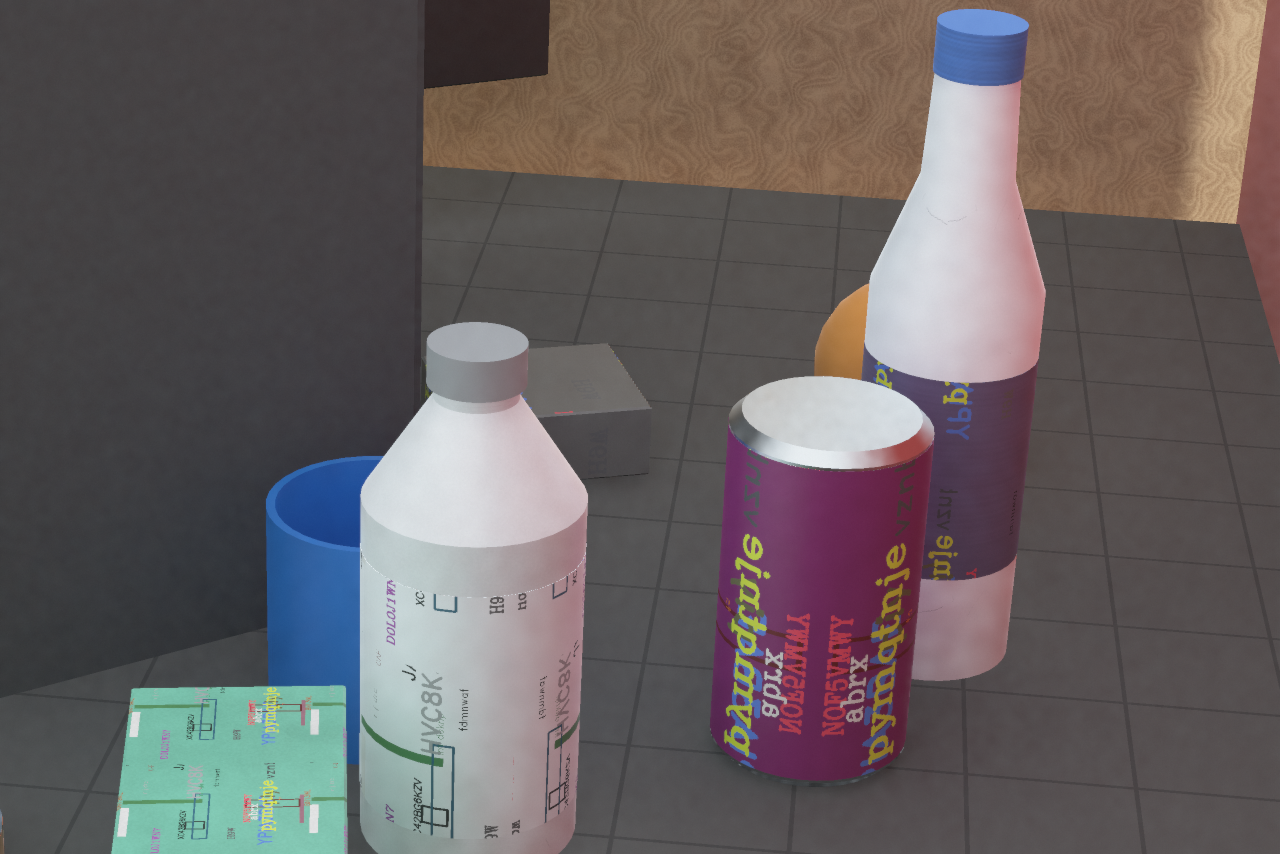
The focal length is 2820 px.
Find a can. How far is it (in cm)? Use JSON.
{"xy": [819, 579], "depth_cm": 89.2}
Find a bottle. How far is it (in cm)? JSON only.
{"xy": [471, 615], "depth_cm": 83.2}
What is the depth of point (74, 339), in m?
0.922
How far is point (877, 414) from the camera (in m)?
0.904
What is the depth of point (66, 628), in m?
0.962
